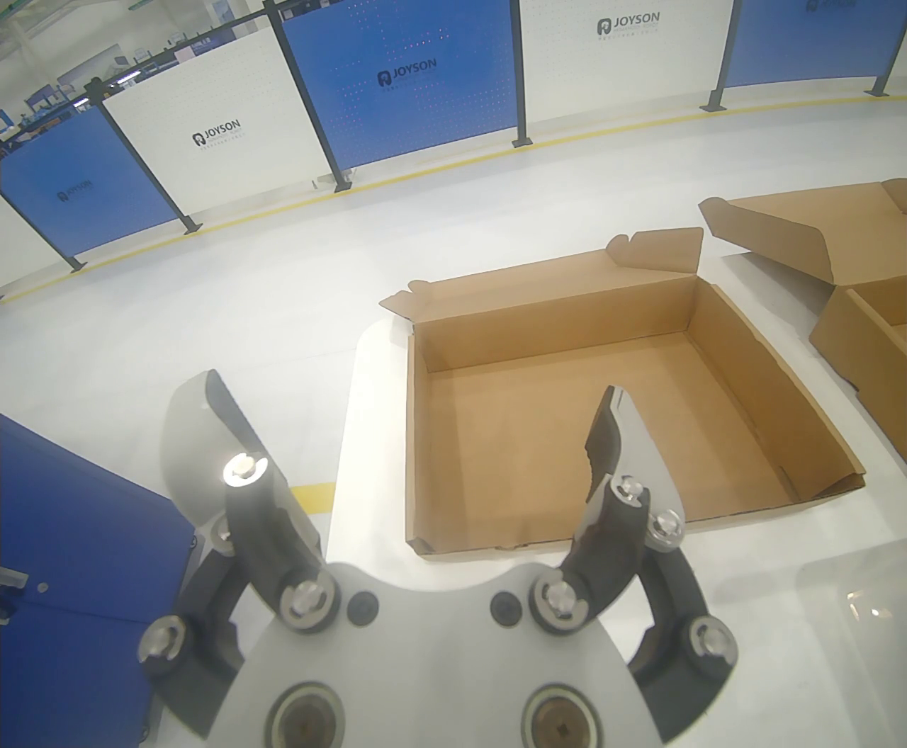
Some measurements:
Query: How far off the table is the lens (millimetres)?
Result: 318 millimetres
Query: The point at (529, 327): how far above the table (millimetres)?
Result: 35 millimetres
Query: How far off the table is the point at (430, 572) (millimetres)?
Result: 0 millimetres
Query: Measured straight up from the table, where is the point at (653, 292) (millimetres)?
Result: 53 millimetres
